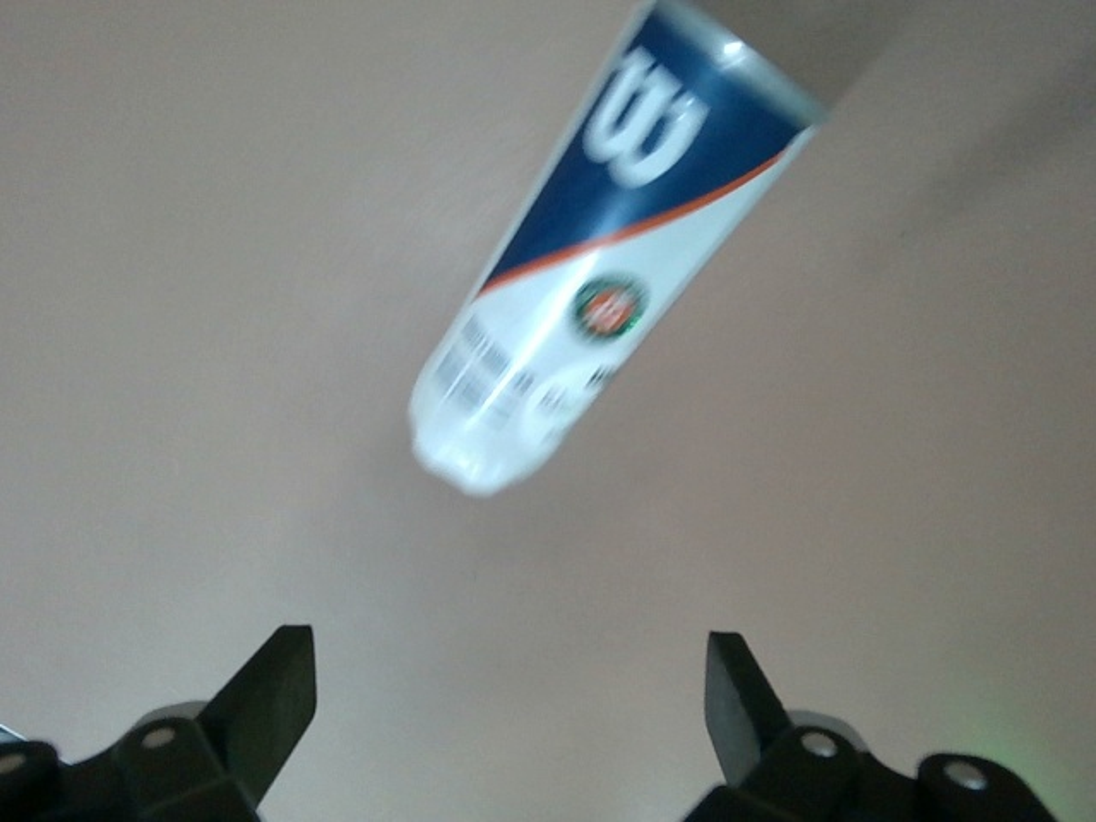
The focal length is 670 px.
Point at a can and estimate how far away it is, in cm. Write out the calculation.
Location: (600, 290)
Opposite edges: (526, 210), (664, 314)
Apparent size = √((664 - 526)² + (314 - 210)²) = 173 px
Actual size ≈ 6.7 cm
Distance = focal length · actual size / apparent size = 670 · 6.7 / 173 = 25.9 cm
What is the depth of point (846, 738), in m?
0.106
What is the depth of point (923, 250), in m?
0.283
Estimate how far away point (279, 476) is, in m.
0.429
